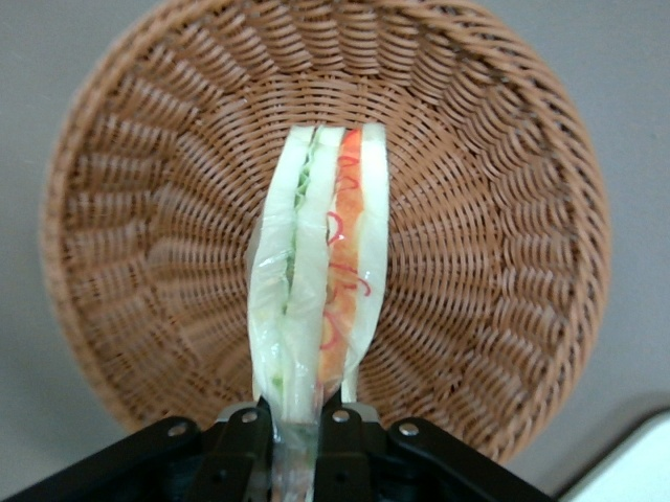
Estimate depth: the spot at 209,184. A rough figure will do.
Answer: ~24 cm
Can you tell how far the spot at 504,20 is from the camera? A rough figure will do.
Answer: ~23 cm
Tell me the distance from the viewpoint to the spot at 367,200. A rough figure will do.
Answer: ~16 cm
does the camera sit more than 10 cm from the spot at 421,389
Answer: yes
